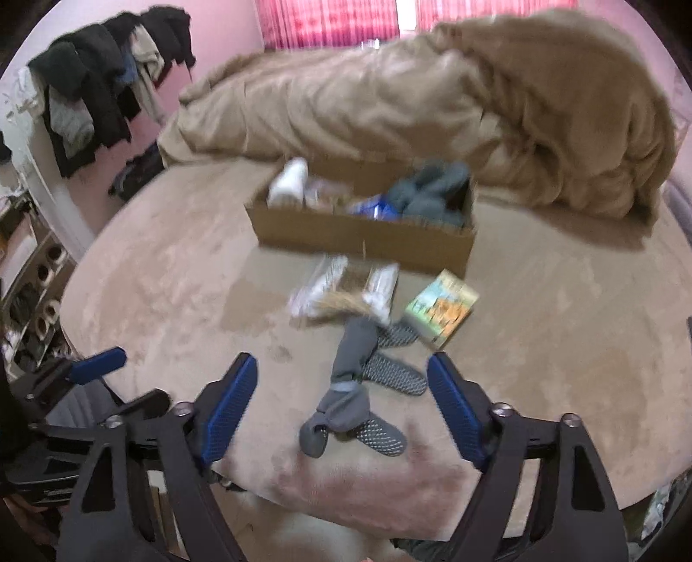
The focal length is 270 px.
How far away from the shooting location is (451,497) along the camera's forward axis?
0.15 metres

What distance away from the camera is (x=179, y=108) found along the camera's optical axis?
0.54 m

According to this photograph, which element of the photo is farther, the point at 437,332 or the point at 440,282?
the point at 440,282

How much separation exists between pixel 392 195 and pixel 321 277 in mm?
147

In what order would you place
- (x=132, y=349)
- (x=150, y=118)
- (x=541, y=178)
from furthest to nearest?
(x=150, y=118)
(x=541, y=178)
(x=132, y=349)

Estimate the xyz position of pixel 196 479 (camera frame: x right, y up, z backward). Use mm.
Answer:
(-35, -47, -44)

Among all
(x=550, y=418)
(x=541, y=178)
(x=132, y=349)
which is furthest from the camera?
(x=541, y=178)

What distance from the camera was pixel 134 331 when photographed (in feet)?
0.89

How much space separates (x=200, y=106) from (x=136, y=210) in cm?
30.5

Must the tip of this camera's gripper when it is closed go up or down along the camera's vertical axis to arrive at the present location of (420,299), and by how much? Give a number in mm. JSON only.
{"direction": "up", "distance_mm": 22}

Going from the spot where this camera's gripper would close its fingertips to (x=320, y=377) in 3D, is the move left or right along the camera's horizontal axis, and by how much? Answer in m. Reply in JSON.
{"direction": "left", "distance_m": 0.020}

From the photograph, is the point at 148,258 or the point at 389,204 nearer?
the point at 389,204

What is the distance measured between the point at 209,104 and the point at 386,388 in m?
0.69

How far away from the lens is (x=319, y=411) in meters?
0.18

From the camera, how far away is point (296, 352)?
0.24m

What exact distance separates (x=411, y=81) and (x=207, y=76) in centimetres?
57.5

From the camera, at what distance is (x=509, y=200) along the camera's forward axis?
0.35 meters

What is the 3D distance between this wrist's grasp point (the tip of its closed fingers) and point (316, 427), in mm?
93

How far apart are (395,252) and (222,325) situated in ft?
0.65

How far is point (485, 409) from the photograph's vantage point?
0.07 m

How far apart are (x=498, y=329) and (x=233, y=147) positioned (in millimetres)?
604

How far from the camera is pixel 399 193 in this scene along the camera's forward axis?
0.31 metres

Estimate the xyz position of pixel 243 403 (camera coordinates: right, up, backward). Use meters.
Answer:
(-0.039, -0.047, -0.092)

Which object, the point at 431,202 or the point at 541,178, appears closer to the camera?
the point at 431,202

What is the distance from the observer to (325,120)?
39.1 cm

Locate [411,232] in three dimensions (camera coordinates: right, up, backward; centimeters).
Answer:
(6.6, 4.8, -24.3)

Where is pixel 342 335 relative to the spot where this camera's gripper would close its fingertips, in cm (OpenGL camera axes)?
(-0.1, -1.2, -11.5)
